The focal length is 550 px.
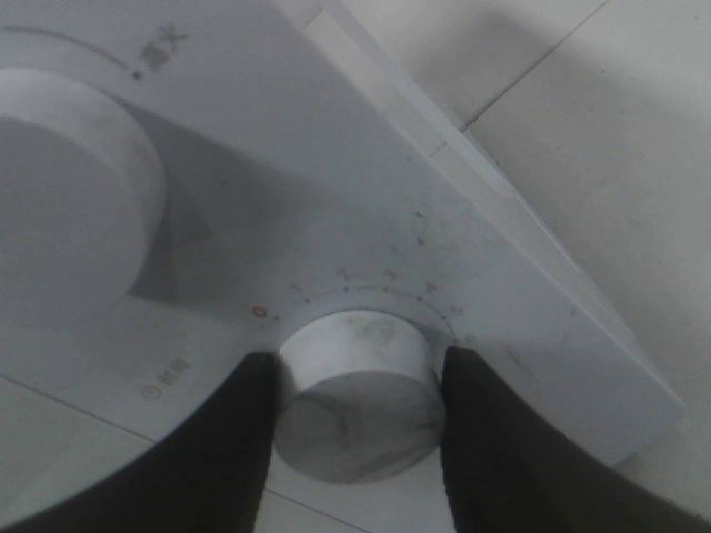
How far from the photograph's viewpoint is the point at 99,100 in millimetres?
86

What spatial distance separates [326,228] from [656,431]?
120mm

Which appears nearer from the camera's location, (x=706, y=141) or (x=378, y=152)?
(x=378, y=152)

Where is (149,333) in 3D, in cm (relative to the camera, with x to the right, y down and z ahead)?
(-4.3, 1.8, 11.6)

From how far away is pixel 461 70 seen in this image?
0.435m

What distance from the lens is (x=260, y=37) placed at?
0.287ft

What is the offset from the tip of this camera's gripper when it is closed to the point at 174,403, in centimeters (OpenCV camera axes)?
(-4.2, 0.5, 0.7)

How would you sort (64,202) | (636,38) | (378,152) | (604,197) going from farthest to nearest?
(636,38), (604,197), (378,152), (64,202)

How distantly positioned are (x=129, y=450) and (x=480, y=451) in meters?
0.088

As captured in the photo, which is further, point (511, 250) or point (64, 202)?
point (511, 250)

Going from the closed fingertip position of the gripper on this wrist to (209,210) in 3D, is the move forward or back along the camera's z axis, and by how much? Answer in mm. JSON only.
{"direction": "back", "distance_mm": 18}

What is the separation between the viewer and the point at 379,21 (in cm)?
66.6

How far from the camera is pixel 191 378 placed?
0.407 feet

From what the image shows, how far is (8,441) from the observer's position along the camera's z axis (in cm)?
12.8

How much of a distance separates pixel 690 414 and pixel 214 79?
0.175 metres

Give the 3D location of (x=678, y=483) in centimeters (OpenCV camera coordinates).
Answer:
(9.7, 7.2, 16.9)

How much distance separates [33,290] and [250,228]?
3.7 cm

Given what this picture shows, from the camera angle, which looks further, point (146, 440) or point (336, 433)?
point (146, 440)

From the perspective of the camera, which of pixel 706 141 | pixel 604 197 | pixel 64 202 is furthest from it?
pixel 604 197

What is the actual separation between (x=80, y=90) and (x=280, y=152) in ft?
0.105

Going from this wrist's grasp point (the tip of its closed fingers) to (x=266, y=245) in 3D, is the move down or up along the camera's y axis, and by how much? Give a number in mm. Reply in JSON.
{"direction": "up", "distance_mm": 31}

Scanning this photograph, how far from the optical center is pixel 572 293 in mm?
134

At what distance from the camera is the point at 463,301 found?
12.3cm

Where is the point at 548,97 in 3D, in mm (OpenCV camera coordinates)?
(115, -88, 334)

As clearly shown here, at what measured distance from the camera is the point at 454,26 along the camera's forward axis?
19.55 inches

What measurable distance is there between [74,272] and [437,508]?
127 mm

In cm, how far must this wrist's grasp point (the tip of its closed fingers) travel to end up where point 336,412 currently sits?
1.1
